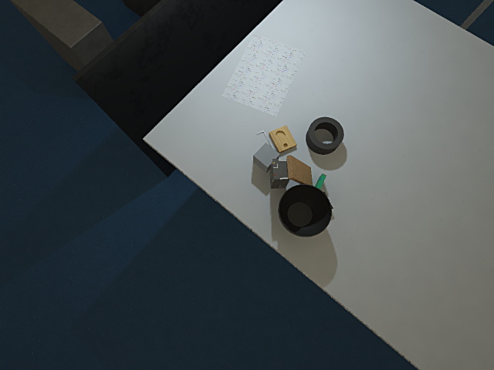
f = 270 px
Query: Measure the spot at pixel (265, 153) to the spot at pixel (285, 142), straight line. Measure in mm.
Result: 103 mm
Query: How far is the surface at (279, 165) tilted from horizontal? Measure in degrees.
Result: 0 degrees
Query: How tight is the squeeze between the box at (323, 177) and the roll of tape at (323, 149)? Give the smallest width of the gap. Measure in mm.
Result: 80 mm
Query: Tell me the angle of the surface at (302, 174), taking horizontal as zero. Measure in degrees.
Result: 55 degrees
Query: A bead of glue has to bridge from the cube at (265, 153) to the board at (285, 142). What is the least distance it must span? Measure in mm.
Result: 22 mm
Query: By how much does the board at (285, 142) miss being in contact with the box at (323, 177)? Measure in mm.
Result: 129 mm
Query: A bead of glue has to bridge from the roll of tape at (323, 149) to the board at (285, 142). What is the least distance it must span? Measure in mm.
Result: 36 mm
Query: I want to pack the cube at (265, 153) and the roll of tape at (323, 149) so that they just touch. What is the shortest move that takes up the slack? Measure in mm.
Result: 115 mm
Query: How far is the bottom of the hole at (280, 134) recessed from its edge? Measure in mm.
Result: 6 mm
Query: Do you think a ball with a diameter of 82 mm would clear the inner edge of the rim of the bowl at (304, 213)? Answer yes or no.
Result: yes
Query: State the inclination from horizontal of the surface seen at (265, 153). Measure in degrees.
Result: 0 degrees
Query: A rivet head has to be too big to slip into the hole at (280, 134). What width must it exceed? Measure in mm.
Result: 32 mm
